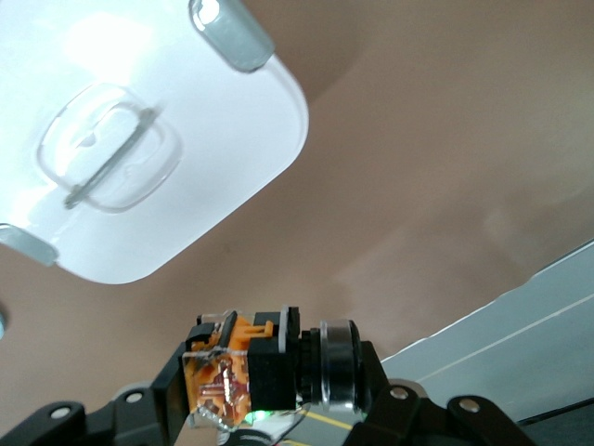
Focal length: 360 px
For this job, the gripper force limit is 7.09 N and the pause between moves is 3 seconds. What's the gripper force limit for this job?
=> 7.09 N
Pick the nearer of point <487, 227> and point <194, 101>.
=> Point <194, 101>
From where this photo was taken, how far away is point <525, 120>, in cm? Round it.
=> Approximately 50 cm
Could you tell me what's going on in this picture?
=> A black robot gripper with a clear-sided orange mechanism is seen over a brown surface, near a white lid with a handle and grey clips.
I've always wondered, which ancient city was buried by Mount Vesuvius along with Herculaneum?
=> Pompeii
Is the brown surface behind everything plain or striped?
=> Plain
in the picture how much farther away point <391, 334> is than the box at pixel <139, 130>
Answer in cm. Round it.
=> Approximately 50 cm
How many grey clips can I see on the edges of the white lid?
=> There are two grey clips in view.
